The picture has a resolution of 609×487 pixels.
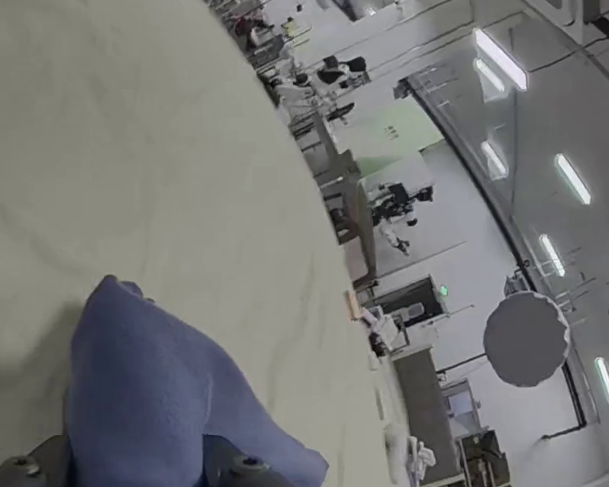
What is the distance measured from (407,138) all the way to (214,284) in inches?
236.95

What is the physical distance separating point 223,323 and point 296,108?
5.626m

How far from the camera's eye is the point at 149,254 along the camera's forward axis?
0.218 metres

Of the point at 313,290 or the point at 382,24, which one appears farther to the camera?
the point at 382,24

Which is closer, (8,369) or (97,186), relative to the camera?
(8,369)

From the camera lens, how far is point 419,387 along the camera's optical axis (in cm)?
367.7

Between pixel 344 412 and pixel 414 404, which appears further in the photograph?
pixel 414 404

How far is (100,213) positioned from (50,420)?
105mm

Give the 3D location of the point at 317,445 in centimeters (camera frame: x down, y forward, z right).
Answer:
(19.2, 39.7, 2.3)

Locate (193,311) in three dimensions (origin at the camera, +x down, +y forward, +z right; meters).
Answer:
(0.040, 0.244, -0.063)

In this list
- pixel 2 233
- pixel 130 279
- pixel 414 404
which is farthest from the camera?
pixel 414 404

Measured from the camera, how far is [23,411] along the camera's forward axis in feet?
0.339

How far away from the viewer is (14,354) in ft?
0.352

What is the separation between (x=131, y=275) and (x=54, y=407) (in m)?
0.086

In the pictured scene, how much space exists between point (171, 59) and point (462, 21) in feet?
27.666

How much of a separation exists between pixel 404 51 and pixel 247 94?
752.1 centimetres

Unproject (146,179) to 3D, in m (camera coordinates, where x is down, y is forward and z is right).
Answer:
(-0.039, 0.247, -0.094)

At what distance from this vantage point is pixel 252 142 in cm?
65.3

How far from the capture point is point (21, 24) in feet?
0.561

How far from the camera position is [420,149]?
574.2 centimetres

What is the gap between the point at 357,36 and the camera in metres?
7.206

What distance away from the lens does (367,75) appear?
24.827ft

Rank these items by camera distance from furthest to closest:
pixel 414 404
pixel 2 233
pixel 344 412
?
pixel 414 404 → pixel 344 412 → pixel 2 233
